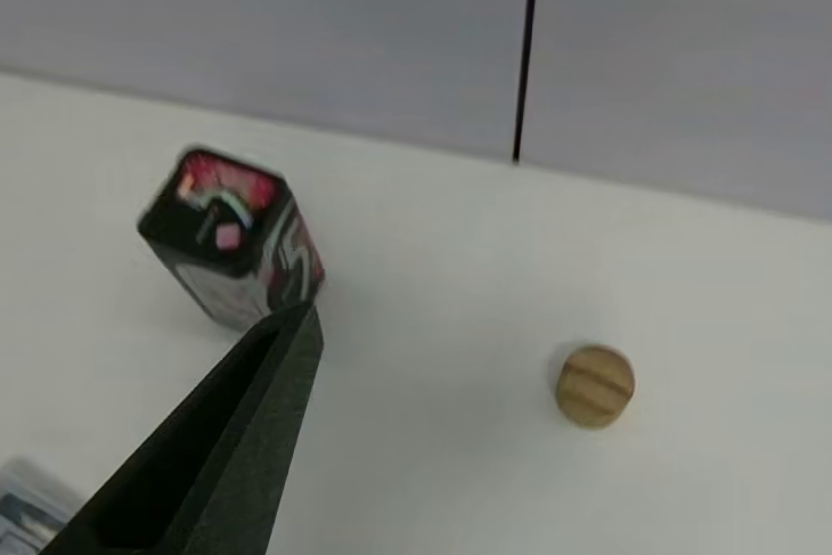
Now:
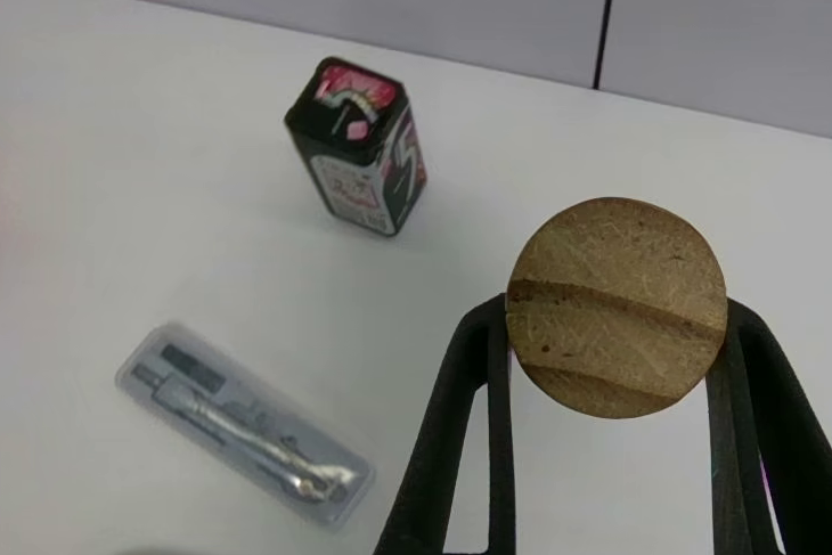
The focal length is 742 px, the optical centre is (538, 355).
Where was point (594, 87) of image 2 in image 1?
[514, 160]
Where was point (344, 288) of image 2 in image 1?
hidden
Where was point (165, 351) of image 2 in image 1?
[1, 503]
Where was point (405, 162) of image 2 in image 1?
[293, 263]
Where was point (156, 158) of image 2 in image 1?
out of view
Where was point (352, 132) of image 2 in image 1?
[222, 239]
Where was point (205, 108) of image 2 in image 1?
[56, 197]
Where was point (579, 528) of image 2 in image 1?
out of view
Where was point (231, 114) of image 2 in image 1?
[88, 203]
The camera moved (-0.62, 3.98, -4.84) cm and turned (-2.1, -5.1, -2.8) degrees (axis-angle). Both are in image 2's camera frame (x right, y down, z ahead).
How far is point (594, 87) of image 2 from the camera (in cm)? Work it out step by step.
Same point in image 1: (514, 160)
Lens distortion: small
Corrected for the turn = (514, 160) rotated by (2.1, 5.1, 2.8) degrees = (591, 131)
Shift in y = 131 - 87 = 44 px
Pixels from centre = 131 - 355 = -224 px
Depth = (focal length * move down - pixels from centre * move ahead) / shift = (742 * 3.98 - (-224) * (-4.84)) / 44 = (2953.16 - 1084.16) / 44 = 1869 / 44 = 42.5 cm
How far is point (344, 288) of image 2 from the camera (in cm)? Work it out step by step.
Same point in image 1: hidden, so can't triangulate
Depth by eye ~ 38.0 cm
